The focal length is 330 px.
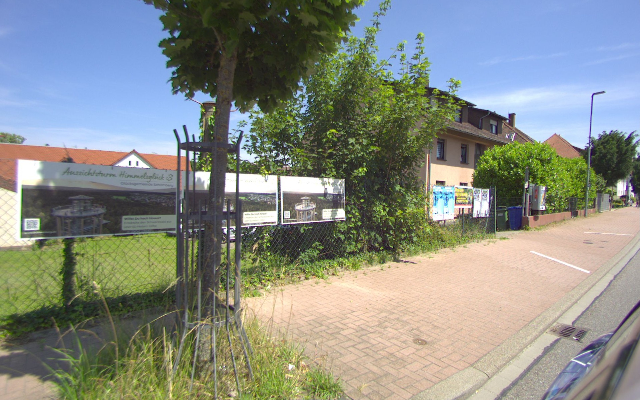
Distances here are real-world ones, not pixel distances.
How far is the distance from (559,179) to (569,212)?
3.97 metres

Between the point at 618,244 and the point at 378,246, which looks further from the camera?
the point at 618,244

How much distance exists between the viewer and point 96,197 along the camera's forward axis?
10.9 feet

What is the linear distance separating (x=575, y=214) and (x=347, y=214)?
72.2 feet

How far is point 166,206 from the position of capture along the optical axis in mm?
3830

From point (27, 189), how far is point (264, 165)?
337 centimetres

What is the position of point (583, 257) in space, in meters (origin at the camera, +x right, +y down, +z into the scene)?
(6.42, 1.41, 7.92)

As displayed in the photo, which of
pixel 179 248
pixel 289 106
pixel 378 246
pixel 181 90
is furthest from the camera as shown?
pixel 179 248

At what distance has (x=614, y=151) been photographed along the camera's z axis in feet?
94.2

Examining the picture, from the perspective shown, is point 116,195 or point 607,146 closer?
point 116,195

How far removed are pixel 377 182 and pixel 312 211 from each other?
6.18ft

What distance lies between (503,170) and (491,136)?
31.0 ft

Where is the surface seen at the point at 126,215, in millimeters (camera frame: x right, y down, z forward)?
(-2017, 195, 3522)

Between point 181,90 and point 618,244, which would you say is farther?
point 618,244

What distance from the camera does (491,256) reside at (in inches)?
299

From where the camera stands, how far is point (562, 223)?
52.4 feet

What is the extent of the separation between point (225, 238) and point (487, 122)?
2808 cm

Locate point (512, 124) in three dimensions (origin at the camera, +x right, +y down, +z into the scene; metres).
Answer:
(22.91, -8.04, 38.57)

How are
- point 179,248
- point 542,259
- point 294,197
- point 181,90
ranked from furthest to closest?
point 179,248
point 542,259
point 294,197
point 181,90

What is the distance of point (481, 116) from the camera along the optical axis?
2705 centimetres

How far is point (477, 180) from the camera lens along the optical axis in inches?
700

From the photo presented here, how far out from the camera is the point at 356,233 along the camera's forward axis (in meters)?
6.15

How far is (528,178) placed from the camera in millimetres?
15855
